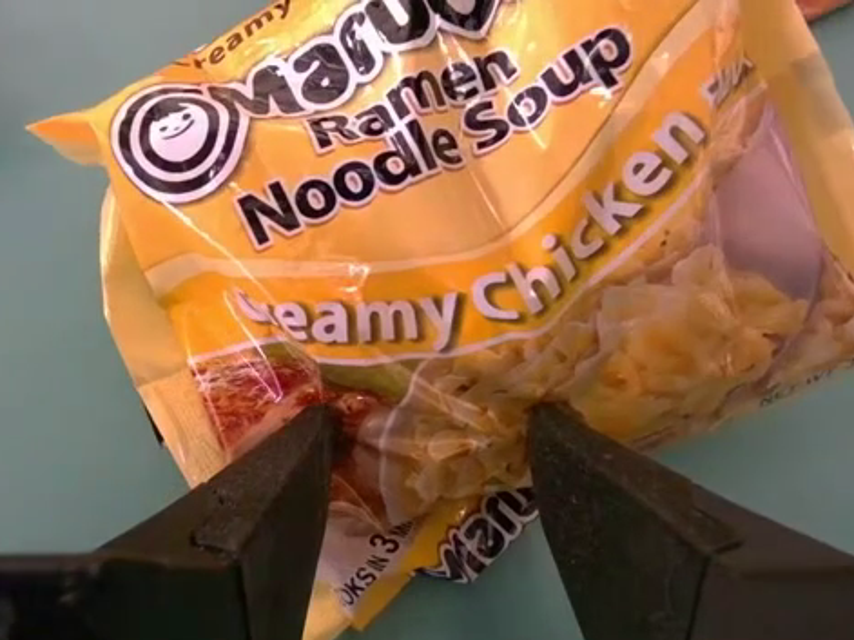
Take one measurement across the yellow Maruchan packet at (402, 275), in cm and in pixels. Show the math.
Physical size ≈ 12.5 cm
Opposite edges: (145, 405), (825, 63)
Size in pixels = sqrt((825 - 145)^2 + (405 - 63)^2) = 761 px
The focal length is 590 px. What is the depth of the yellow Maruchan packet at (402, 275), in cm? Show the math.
Depth = focal length * physical size / size in pixels = 590 * 12.5 / 761 = 9.7 cm
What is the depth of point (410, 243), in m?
0.088
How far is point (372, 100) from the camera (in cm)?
8.9
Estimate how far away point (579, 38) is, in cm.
8.9
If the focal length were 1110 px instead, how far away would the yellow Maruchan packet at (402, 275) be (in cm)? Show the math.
Depth = focal length * physical size / size in pixels = 1110 * 12.5 / 761 = 18.2 cm
